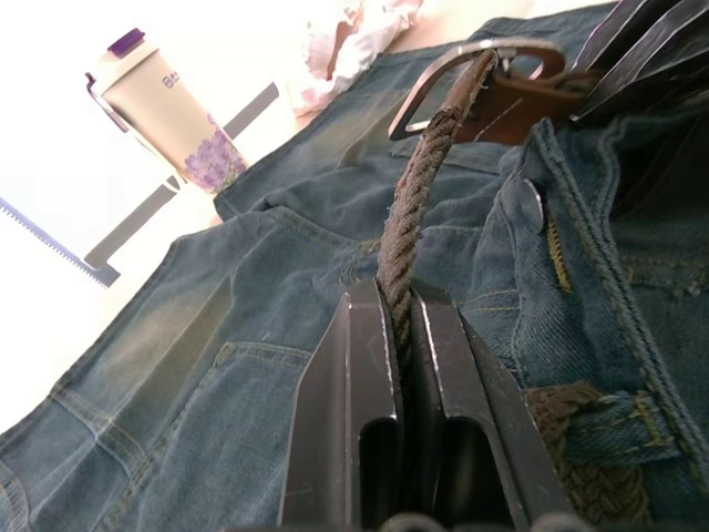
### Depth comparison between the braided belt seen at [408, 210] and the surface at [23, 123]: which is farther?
The surface at [23, 123] is farther.

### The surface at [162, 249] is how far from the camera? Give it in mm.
Its depth is about 484mm.

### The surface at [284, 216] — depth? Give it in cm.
Looks like 32.4cm.

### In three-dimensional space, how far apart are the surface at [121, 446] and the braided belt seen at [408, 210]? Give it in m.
That's roughly 0.259m.

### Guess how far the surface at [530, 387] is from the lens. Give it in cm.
10.6cm.

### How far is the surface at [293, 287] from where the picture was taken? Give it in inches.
Maybe 10.7in.

